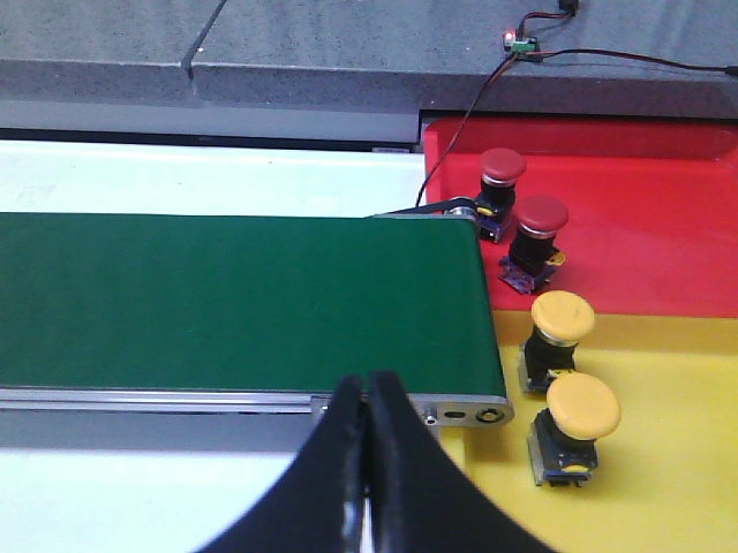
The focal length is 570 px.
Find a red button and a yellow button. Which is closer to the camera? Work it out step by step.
Red button: pixel (503, 164), depth ≈ 45.6 cm
Yellow button: pixel (582, 403), depth ≈ 30.4 cm
Depths: 30.4 < 45.6
Closer to the camera: yellow button
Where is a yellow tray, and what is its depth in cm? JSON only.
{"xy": [662, 490], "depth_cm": 34.8}
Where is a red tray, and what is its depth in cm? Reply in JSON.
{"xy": [647, 189], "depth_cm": 55.1}
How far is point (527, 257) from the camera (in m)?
0.43
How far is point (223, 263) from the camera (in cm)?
38.8
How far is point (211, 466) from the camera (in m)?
0.36
